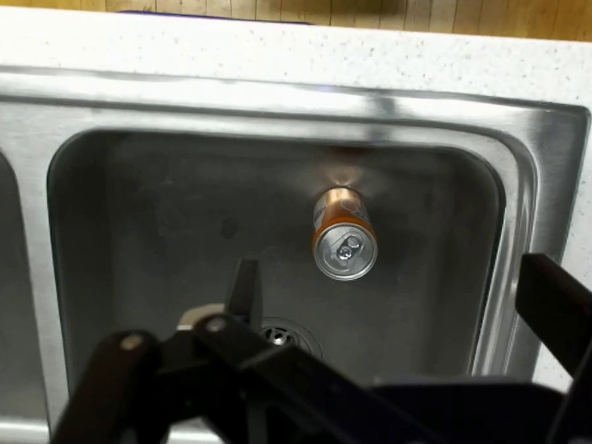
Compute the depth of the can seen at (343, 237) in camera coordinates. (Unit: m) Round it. Approximately 0.41 m.
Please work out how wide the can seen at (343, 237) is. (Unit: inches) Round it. Roughly 2 in.
